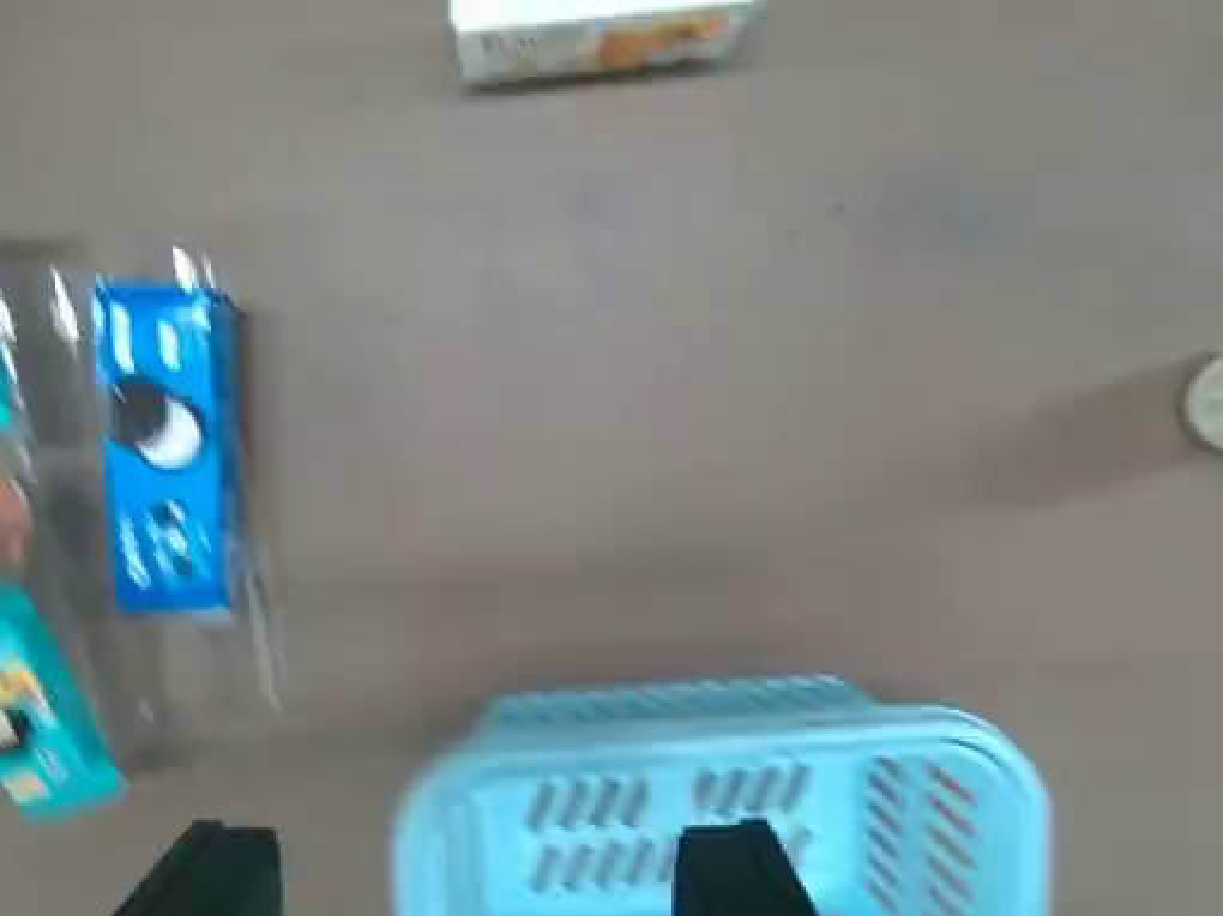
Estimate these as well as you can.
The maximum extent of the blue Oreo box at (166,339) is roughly 18 cm.
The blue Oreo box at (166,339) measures 7 cm across.
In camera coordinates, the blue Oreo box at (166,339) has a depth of 49 cm.
